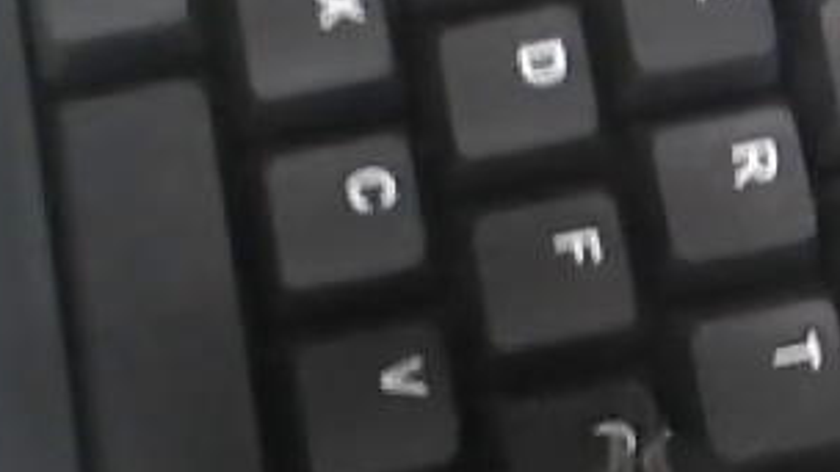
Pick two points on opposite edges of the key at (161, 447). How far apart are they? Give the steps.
Actual size ≈ 1.7 cm
Endpoints: (90, 457), (257, 434)
Size in pixels = √((257 − 90)² + (457 − 434)²) = 169 px
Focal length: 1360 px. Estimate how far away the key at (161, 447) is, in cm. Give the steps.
Distance from the camera = focal length × actual size ÷ size in pixels = 1360 × 1.7 ÷ 169 = 13.7 cm
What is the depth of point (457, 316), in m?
0.134
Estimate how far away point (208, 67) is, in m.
0.138
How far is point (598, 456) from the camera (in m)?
0.110
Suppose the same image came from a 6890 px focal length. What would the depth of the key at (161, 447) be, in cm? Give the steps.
Distance from the camera = focal length × actual size ÷ size in pixels = 6890 × 1.7 ÷ 169 = 69.3 cm
